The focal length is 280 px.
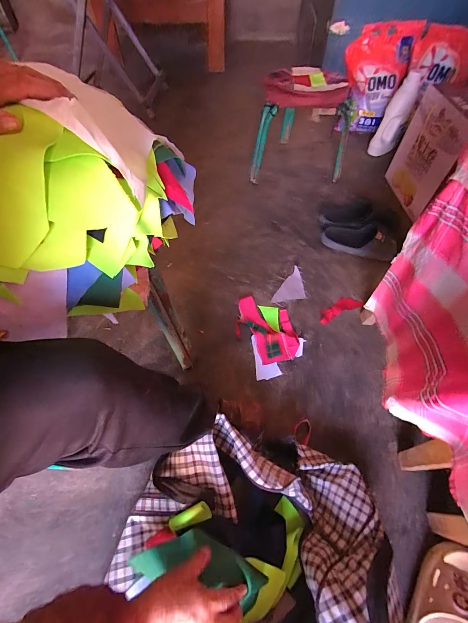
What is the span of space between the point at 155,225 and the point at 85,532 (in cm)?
58.4

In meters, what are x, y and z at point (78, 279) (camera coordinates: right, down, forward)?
(-0.175, -0.036, 0.316)

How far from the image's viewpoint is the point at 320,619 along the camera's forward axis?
1.241 ft

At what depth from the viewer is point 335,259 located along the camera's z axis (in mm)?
893

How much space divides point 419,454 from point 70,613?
1.899ft

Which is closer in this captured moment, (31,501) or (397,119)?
(31,501)

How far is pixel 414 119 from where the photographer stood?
0.980 m

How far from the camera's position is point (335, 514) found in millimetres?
500

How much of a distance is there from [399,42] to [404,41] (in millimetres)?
33

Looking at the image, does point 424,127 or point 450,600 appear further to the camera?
point 424,127

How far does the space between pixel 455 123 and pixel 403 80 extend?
18.90 inches

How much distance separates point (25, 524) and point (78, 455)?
1.465 ft

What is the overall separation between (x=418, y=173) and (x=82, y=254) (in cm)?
111.9

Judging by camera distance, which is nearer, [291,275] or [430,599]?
[430,599]

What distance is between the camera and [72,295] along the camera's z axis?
1.081ft

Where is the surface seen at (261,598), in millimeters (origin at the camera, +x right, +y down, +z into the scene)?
(41, 439, 428)

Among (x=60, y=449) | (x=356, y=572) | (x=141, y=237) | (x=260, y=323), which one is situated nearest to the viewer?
(x=60, y=449)

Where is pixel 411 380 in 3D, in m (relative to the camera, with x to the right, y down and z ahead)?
(0.293, 0.113, 0.463)

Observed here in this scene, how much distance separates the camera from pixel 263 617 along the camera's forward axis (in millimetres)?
435

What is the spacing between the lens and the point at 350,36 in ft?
3.774

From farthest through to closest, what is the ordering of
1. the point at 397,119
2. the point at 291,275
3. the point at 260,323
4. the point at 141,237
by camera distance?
1. the point at 397,119
2. the point at 291,275
3. the point at 260,323
4. the point at 141,237

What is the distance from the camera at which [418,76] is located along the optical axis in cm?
107.3

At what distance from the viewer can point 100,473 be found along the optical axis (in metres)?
0.568
